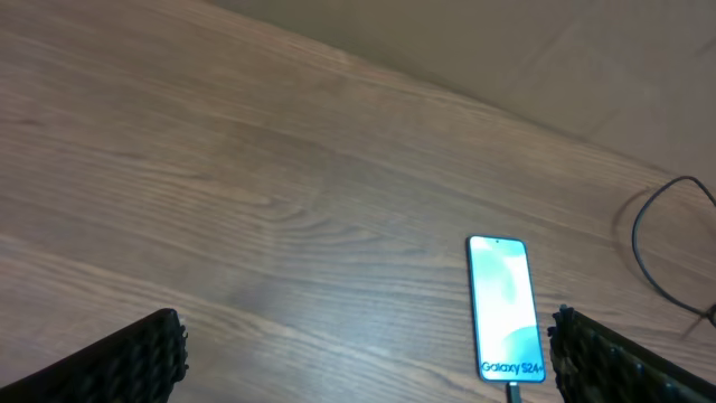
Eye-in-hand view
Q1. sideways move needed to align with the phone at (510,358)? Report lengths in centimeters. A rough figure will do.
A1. right: 16 cm

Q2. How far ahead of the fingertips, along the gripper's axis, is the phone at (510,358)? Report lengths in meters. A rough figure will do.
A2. 0.20 m

